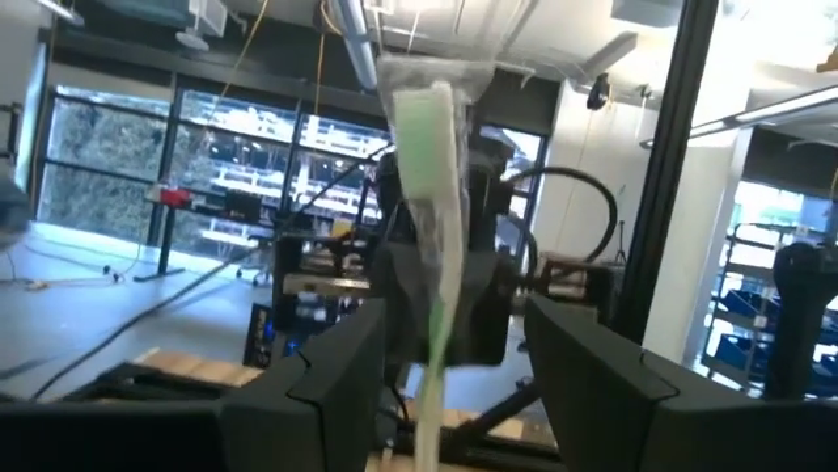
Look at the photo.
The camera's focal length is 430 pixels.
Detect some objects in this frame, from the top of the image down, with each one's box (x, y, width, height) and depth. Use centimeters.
- metal shelving rack: [701, 223, 123, 168], 395.3 cm
- blue storage bin: [721, 290, 59, 30], 391.0 cm

